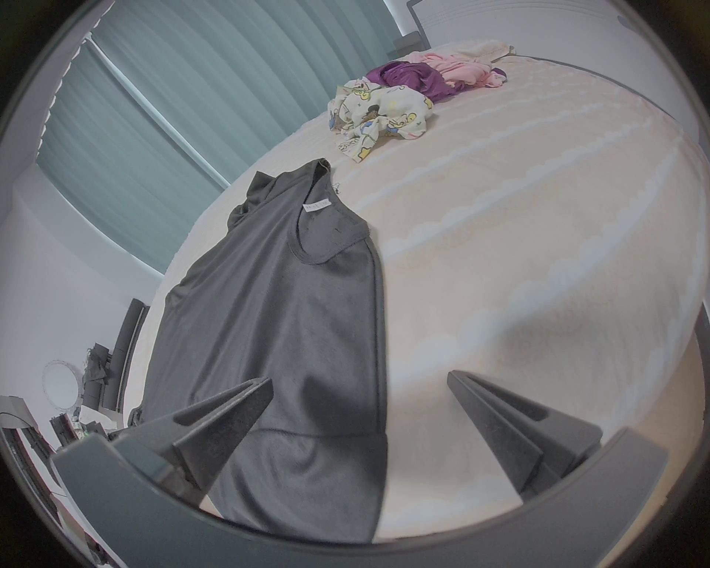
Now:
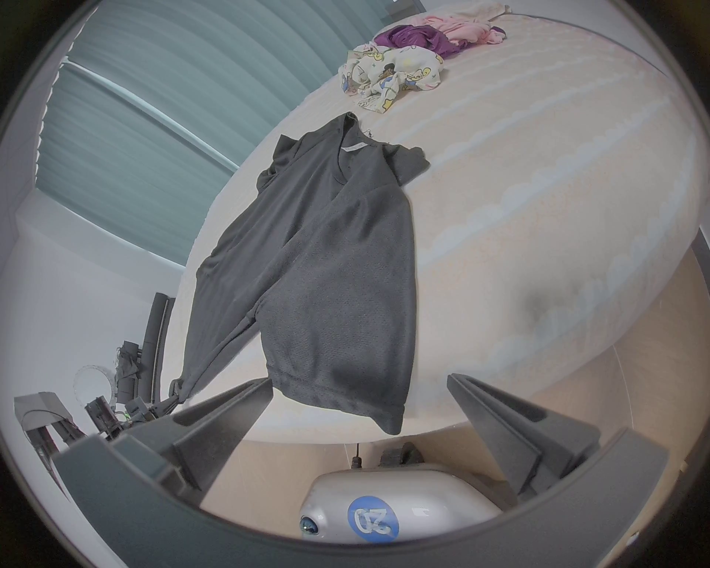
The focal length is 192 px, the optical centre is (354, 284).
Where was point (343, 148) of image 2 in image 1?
[305, 204]
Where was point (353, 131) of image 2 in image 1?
[322, 183]
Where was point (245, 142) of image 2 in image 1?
[239, 160]
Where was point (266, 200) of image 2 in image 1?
[231, 242]
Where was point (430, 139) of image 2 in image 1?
[396, 211]
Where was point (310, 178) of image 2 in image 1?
[270, 233]
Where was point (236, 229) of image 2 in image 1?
[203, 266]
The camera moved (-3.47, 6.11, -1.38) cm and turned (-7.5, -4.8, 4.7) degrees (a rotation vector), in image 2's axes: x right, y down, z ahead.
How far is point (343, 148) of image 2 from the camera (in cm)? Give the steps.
In image 1: (305, 204)
Lens distortion: too large to triangulate
Estimated depth ≈ 23.6 cm
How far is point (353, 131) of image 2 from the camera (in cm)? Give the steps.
In image 1: (322, 183)
Lens distortion: too large to triangulate
Estimated depth ≈ 24.2 cm
